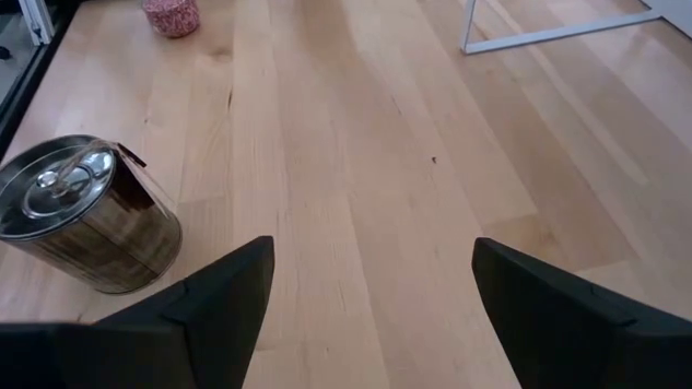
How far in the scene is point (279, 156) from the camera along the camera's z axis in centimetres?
31.6

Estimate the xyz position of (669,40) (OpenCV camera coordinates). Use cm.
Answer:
(33.2, -15.8, 36.2)

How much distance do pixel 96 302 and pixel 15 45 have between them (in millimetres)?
424

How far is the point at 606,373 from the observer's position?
2.36 inches

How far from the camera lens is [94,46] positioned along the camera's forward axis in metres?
0.446

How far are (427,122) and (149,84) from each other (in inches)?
12.13

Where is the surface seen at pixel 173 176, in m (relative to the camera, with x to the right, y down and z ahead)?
(-0.154, -0.016, 0.314)

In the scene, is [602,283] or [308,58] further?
[308,58]

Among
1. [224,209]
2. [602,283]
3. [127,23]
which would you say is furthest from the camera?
[127,23]

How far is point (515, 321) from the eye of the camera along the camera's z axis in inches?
3.33

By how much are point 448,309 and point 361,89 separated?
228 mm

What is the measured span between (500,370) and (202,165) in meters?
0.278

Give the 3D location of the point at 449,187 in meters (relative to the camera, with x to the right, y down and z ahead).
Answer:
(0.083, -0.006, 0.283)

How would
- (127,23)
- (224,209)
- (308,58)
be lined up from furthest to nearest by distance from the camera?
(127,23)
(308,58)
(224,209)

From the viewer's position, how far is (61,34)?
472 mm

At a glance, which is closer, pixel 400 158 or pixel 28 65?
pixel 400 158

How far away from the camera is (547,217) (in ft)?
0.857

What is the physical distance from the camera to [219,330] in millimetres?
69

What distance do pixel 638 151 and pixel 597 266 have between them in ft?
0.395

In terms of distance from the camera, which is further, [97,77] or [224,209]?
[97,77]

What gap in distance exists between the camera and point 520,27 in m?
0.395

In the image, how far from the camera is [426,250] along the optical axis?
0.255m

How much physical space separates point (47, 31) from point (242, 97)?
0.324 meters
